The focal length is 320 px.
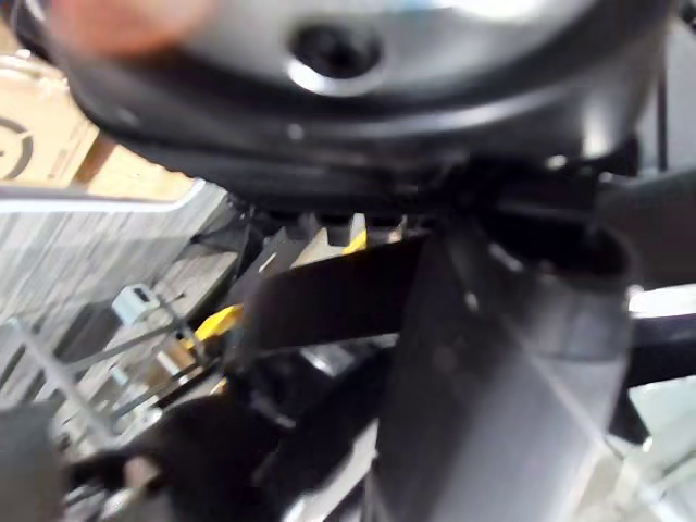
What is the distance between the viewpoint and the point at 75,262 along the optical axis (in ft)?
4.39

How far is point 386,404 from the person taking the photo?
7.5cm

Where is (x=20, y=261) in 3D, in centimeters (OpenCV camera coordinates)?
(-118.1, -5.8, 111.3)

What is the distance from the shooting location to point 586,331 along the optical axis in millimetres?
45

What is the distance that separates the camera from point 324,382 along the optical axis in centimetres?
12.7

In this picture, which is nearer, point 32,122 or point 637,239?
point 637,239

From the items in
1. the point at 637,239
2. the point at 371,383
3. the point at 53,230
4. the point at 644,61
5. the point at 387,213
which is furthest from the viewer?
the point at 53,230

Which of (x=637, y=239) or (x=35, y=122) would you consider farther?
(x=35, y=122)

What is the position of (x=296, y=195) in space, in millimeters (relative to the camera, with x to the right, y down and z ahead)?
(-13, -16, 64)

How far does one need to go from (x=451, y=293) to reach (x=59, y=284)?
1819mm

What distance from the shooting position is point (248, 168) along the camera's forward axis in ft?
0.18

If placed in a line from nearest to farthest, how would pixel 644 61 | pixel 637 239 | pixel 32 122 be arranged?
1. pixel 644 61
2. pixel 637 239
3. pixel 32 122

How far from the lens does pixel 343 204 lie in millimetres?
68

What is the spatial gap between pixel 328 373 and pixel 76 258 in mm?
1663

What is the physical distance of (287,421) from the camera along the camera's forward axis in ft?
0.45

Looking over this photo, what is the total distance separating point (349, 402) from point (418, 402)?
0.227 feet

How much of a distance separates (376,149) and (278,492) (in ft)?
0.43

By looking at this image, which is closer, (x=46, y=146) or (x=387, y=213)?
(x=387, y=213)

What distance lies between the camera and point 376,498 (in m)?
0.08

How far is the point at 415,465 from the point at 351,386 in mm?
63

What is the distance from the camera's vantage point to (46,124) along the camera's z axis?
33.1cm

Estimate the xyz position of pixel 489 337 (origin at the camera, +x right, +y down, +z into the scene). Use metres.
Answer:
(0.020, 0.009, 0.051)

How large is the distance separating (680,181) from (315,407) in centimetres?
14.9
